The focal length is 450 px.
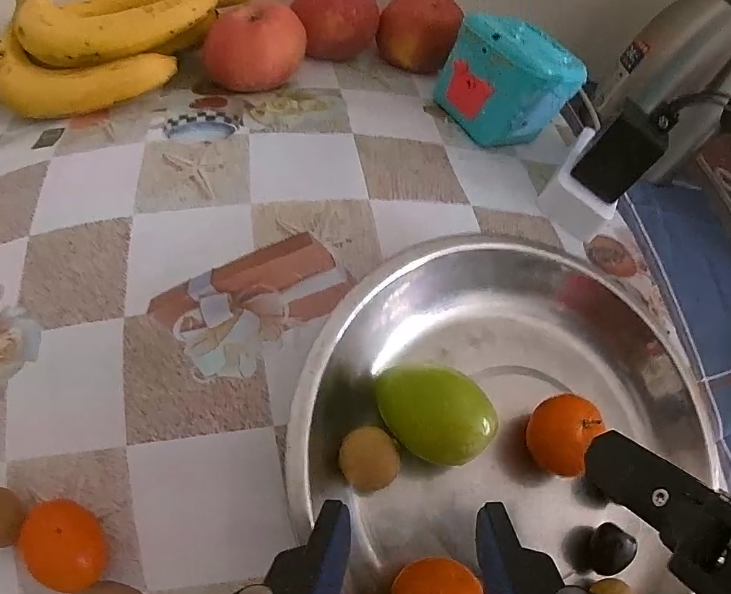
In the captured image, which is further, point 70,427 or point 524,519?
point 524,519

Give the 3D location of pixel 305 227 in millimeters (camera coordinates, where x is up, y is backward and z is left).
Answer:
(38, -236, 32)

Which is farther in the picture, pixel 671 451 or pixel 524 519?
pixel 671 451

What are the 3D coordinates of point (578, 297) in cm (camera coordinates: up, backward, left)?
(0.4, -23.3, -12.0)

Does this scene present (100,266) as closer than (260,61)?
Yes

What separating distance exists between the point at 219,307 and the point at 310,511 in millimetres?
107

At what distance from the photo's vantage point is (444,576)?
13.6 centimetres

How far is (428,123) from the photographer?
1.030 ft

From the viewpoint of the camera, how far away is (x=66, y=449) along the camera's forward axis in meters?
0.154

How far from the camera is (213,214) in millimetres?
229

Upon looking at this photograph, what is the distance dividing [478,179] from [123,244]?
22.4 centimetres

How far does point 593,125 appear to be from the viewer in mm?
375

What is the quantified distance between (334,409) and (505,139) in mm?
245

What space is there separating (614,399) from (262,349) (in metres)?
0.196

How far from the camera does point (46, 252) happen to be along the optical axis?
0.198 meters

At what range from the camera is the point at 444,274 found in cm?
21.1

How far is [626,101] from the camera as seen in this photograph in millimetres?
239

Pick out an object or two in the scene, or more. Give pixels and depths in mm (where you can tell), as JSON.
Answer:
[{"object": "green mango", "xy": [435, 415], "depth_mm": 165}, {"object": "small brown fruit", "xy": [369, 459], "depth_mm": 162}, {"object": "teal box", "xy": [506, 79], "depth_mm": 265}, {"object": "steel flask", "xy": [705, 47]}, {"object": "steel bowl", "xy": [495, 264], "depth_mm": 222}, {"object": "white block", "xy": [574, 208], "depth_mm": 279}]
